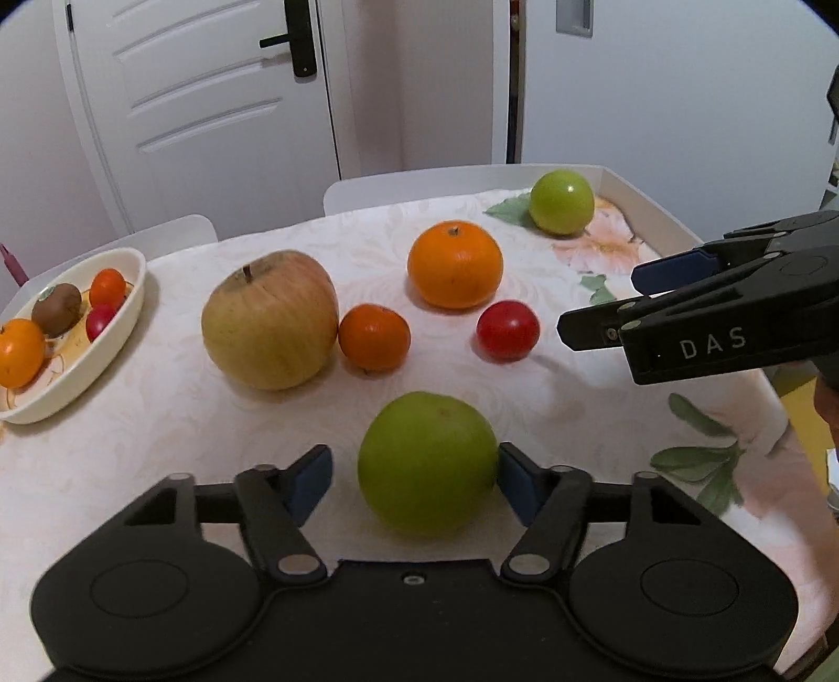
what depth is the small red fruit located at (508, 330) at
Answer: 19.1 cm
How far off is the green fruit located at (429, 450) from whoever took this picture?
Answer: 11.6 cm
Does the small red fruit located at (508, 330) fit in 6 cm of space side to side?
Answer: yes
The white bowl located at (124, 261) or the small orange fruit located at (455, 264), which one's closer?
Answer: the small orange fruit
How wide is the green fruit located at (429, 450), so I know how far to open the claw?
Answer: 4.5 cm
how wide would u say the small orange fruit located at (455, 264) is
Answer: 5.6 cm
